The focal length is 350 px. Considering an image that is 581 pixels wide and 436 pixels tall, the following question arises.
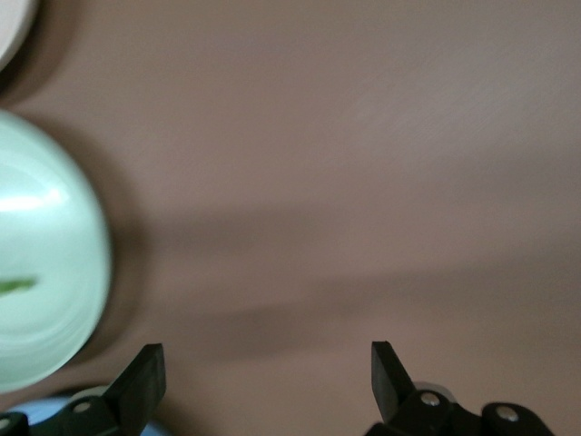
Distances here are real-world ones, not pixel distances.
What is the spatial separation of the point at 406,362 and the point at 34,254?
0.918 ft

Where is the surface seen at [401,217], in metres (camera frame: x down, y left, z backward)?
(-0.001, -0.075, -0.242)

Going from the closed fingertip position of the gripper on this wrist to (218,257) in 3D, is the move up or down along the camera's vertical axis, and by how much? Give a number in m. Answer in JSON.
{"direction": "up", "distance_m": 0.032}

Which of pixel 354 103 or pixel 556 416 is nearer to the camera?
pixel 354 103

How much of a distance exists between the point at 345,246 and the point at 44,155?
0.699 feet

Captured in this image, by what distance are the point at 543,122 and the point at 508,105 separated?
2.5cm

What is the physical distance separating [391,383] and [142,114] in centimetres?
22.5

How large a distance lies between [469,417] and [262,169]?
18.3cm

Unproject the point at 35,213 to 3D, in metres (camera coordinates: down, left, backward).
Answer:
(-0.005, 0.181, -0.245)

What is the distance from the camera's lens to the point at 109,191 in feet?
0.820

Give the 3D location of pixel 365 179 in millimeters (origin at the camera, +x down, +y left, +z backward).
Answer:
(-27, -50, -240)

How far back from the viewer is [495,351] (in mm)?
251

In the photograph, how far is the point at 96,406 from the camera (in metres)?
0.102

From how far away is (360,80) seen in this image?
0.231 meters

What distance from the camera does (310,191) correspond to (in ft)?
0.796

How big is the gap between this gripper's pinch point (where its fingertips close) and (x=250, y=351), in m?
0.106

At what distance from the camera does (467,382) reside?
256mm

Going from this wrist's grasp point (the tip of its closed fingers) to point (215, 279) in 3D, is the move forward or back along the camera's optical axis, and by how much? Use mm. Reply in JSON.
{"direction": "forward", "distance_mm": 91}

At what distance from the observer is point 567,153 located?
23.1 cm

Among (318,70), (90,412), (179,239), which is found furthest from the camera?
(179,239)

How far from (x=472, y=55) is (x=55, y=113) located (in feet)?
0.936

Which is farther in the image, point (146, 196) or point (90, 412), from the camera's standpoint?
point (146, 196)

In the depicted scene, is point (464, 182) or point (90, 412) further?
point (464, 182)

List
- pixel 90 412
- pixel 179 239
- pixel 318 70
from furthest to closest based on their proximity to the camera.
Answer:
1. pixel 179 239
2. pixel 318 70
3. pixel 90 412

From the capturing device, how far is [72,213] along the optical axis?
9.57 inches

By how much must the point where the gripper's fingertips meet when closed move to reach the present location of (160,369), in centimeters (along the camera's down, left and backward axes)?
(0.2, 4.4, 2.0)

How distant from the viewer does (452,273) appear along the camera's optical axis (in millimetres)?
245
